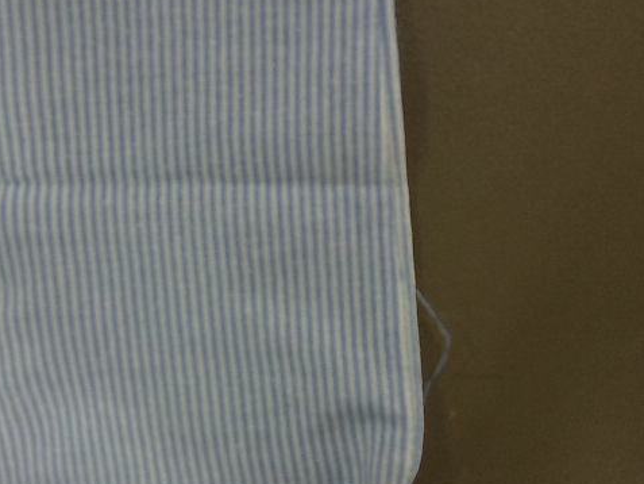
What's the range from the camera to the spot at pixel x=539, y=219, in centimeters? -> 14.6 centimeters
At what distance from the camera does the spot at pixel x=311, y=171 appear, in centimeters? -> 14.2 centimeters
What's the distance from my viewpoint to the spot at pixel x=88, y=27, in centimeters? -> 13.8 centimeters
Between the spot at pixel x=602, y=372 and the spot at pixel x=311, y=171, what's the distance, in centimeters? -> 8.5 centimeters
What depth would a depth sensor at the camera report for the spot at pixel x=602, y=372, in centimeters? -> 15.1 centimeters
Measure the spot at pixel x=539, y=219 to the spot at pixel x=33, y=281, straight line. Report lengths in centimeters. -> 11.9 centimeters
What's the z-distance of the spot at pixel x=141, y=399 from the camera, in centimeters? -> 15.1 centimeters
